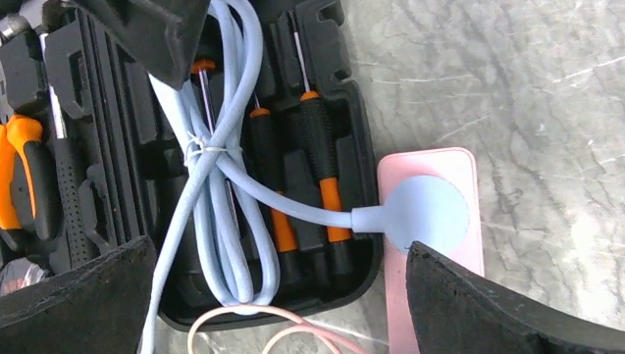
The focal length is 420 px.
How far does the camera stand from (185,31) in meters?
0.108

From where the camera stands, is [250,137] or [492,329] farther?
[250,137]

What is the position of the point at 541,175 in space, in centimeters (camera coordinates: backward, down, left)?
(-20.8, -0.1, -11.0)

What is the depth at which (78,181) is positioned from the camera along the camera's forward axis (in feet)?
0.908

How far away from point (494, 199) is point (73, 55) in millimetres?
275

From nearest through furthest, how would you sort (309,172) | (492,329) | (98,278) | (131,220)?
(492,329) → (98,278) → (309,172) → (131,220)

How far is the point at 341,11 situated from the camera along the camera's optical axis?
22.7 centimetres

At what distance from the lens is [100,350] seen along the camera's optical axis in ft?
0.340

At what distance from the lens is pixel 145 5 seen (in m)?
0.099

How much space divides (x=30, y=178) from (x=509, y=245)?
302 millimetres

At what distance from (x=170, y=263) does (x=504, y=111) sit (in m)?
0.186

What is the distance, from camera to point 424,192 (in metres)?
0.184

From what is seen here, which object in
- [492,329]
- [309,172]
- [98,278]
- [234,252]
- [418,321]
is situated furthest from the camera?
[309,172]

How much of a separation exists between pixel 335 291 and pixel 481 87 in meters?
0.127

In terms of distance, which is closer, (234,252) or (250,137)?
(234,252)

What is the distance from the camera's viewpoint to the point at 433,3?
0.229m

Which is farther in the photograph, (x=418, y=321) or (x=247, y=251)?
(x=247, y=251)

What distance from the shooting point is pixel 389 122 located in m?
0.233

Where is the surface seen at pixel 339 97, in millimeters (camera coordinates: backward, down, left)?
(-211, -39, -13)

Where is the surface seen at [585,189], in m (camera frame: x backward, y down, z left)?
(-0.201, 0.006, -0.127)

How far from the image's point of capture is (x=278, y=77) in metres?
0.230

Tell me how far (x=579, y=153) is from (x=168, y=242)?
0.203 metres

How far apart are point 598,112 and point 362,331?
0.159 meters
